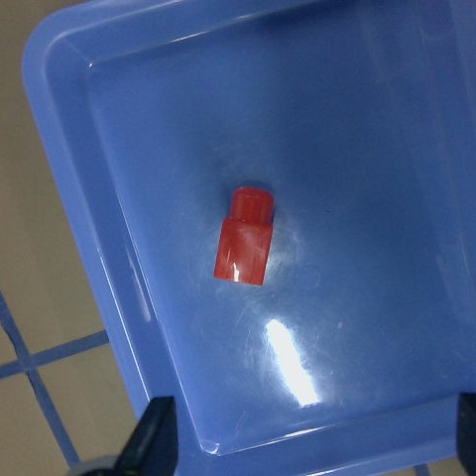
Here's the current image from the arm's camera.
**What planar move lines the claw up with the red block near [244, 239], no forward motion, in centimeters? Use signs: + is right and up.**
-3.4, 4.4

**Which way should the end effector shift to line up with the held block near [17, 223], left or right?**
Not in view.

